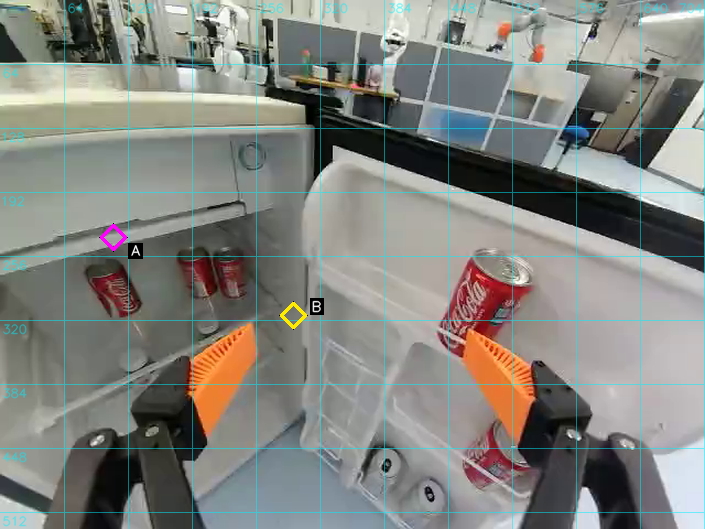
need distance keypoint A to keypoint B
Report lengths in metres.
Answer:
0.319
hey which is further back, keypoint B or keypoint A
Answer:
keypoint B
